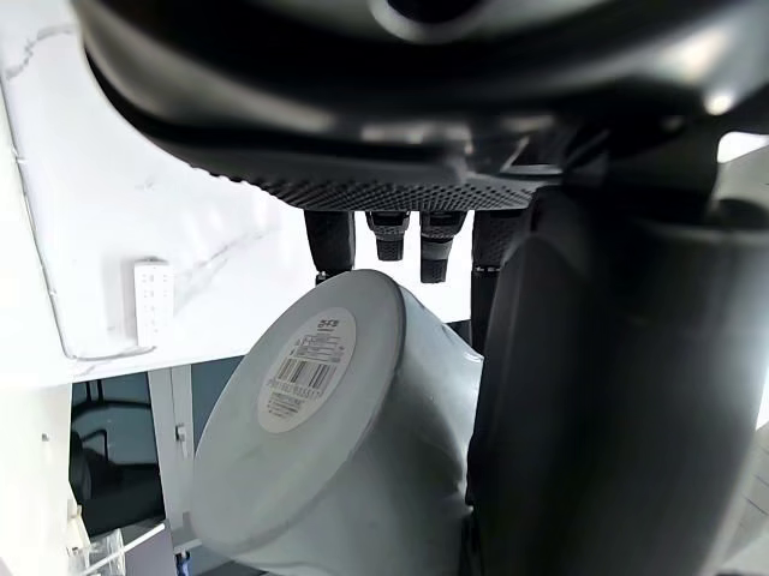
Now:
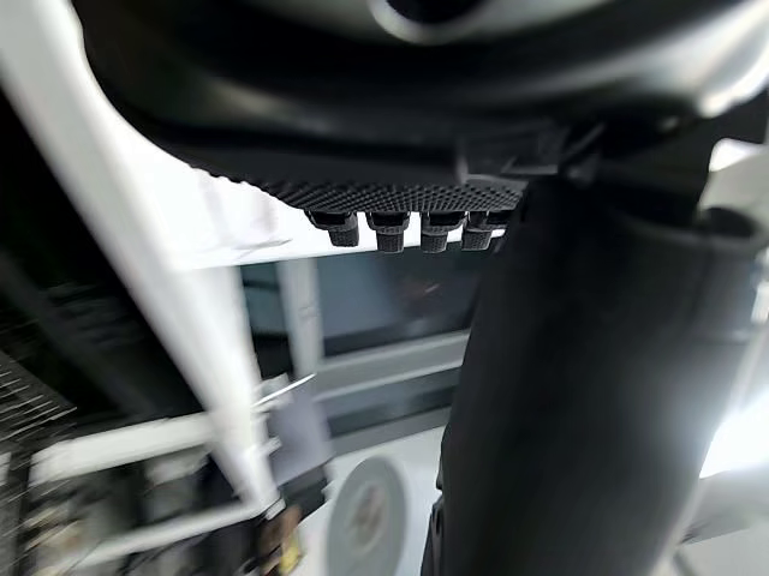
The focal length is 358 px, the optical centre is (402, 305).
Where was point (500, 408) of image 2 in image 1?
on the gripper
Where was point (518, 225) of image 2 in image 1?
on the gripper
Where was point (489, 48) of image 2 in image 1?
on the gripper
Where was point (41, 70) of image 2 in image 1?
out of view
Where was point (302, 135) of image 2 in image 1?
on the gripper
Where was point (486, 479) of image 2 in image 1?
on the gripper
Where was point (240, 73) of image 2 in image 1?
on the gripper
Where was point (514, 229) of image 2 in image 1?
on the gripper
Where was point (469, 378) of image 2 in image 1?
on the gripper
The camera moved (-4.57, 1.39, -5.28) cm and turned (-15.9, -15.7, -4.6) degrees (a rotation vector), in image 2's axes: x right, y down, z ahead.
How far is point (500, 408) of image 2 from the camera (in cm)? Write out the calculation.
In image 1: it moves with the camera, so can't triangulate
Depth ≈ 6.0 cm
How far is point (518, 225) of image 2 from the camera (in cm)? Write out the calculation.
In image 1: it moves with the camera, so can't triangulate
Depth ≈ 6.0 cm
